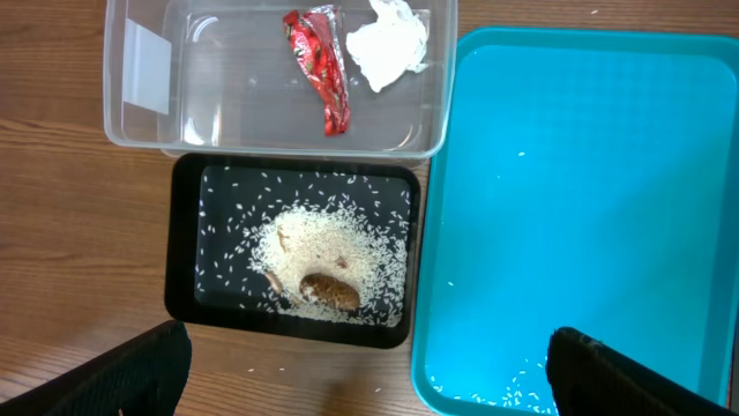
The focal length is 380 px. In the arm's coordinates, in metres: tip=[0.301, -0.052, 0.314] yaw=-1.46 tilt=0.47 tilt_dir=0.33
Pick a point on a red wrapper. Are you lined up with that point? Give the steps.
Red wrapper: pixel (312, 29)
Going straight down, the gripper lands at: (401, 239)
Offset right in the image ~ -0.093 m
Offset up in the image ~ 0.220 m
Image right, in the arm's axes = (cos(yaw), sin(yaw)) = (cos(-1.46), sin(-1.46)) = (0.111, -0.994)
Image up, in the arm's axes = (-sin(yaw), cos(yaw)) = (0.994, 0.111)
Move = offset right * image right + offset up * image up = -0.093 * (0.111, -0.994) + 0.220 * (0.994, 0.111) = (0.208, 0.117) m
Target = tip + move = (0.301, -0.052) + (0.208, 0.117) = (0.509, 0.065) m
Distance to move = sqrt(0.208**2 + 0.117**2) = 0.239 m
Lined up (within 0.02 m)? 0.239 >= 0.02, so no
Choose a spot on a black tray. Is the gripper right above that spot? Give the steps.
Black tray: pixel (224, 307)
Going straight down, the gripper lands at: (401, 239)
Offset right in the image ~ -0.207 m
Offset up in the image ~ -0.084 m
Image right, in the arm's axes = (cos(yaw), sin(yaw)) = (cos(-1.46), sin(-1.46)) = (0.111, -0.994)
Image up, in the arm's axes = (-sin(yaw), cos(yaw)) = (0.994, 0.111)
Move = offset right * image right + offset up * image up = -0.207 * (0.111, -0.994) + (-0.084) * (0.994, 0.111) = (-0.106, 0.196) m
Target = tip + move = (0.301, -0.052) + (-0.106, 0.196) = (0.195, 0.144) m
Distance to move = sqrt((-0.106)**2 + 0.196**2) = 0.223 m
Lined up (within 0.02 m)? 0.223 >= 0.02, so no
